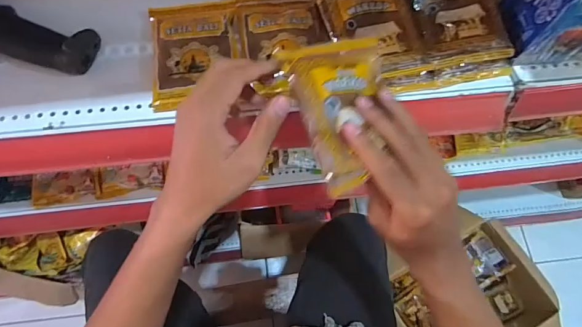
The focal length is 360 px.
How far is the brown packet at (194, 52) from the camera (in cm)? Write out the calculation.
Edges: (175, 7), (175, 110)
True size: about 11.1 cm
Apparent size = 110 - 7 = 103 px
Depth = focal length * true size / apparent size = 360 * 11.1 / 103 = 38.8 cm
